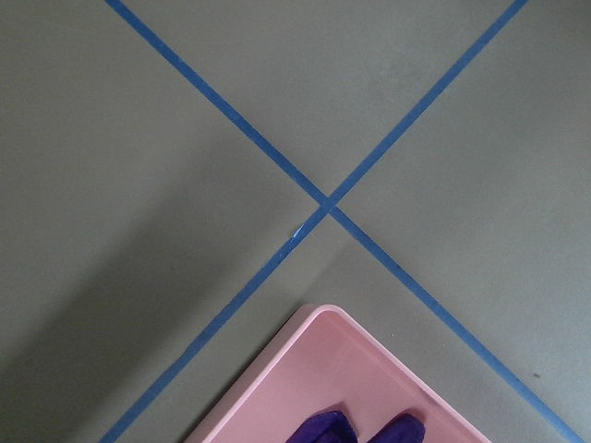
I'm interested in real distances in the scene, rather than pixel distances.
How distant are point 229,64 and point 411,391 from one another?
347mm

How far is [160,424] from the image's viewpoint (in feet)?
1.211

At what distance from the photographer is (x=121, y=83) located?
387 mm

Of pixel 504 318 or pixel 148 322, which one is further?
pixel 504 318

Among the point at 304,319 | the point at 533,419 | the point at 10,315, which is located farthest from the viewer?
the point at 533,419

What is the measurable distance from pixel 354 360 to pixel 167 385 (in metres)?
0.167

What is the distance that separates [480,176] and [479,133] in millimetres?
43

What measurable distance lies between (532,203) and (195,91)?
1.125 feet

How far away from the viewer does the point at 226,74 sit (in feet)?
1.307

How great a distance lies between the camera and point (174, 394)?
372 mm

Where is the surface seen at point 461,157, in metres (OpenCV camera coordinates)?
(0.161, -0.061, 0.417)

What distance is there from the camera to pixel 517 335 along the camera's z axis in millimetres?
410

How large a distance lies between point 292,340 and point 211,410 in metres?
0.139

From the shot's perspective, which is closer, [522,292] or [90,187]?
[90,187]

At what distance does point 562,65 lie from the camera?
43.6cm

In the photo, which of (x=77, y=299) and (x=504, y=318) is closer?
(x=77, y=299)

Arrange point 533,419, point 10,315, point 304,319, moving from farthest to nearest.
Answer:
point 533,419 → point 10,315 → point 304,319

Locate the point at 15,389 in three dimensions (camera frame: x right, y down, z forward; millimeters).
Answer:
(-237, 142, 358)

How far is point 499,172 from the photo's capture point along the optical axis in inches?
16.55

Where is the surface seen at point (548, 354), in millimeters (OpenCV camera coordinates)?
(244, 130, 412)

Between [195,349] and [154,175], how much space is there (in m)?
0.159

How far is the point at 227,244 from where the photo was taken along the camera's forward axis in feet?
1.269

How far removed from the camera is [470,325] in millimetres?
406
